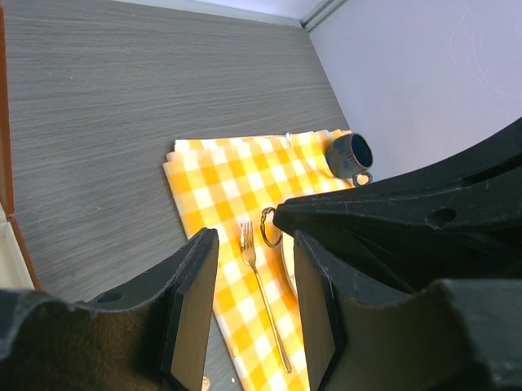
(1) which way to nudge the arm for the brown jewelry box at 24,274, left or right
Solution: Left
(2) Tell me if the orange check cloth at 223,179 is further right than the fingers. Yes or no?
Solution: No
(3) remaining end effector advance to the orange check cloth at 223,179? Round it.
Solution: Approximately 23 cm
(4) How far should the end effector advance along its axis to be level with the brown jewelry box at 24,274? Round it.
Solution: Approximately 3 cm
